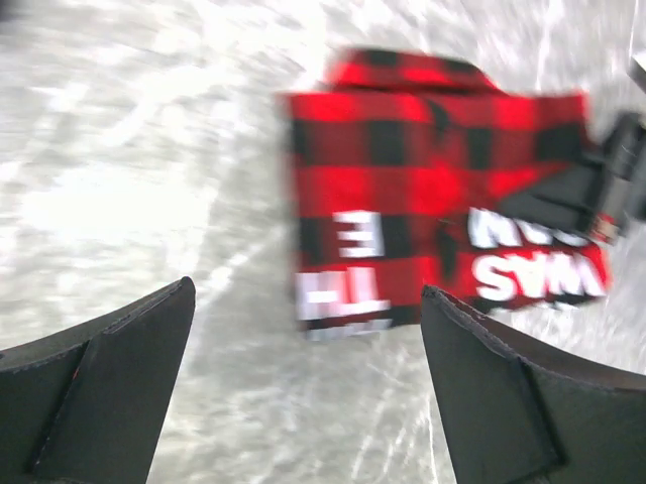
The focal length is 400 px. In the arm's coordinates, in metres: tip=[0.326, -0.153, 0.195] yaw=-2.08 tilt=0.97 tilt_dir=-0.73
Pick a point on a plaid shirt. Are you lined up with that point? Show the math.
Plaid shirt: pixel (407, 153)
Spot straight below the gripper: (248, 278)
Error right in the picture ~ 0.125 m
Error up in the picture ~ 0.106 m
Picture right, in the arm's axes = (cos(yaw), sin(yaw)) = (cos(-2.08), sin(-2.08)) = (-0.487, -0.873)
Picture up, in the arm's axes = (-sin(yaw), cos(yaw)) = (0.873, -0.487)
Move = error right * picture right + error up * picture up = 0.125 * (-0.487, -0.873) + 0.106 * (0.873, -0.487) = (0.032, -0.161) m
Target = tip + move = (0.326, -0.153) + (0.032, -0.161) = (0.358, -0.314) m
Length of the move = sqrt(0.032**2 + (-0.161)**2) = 0.164 m
Lined up (within 0.02 m)? 0.164 >= 0.02, so no
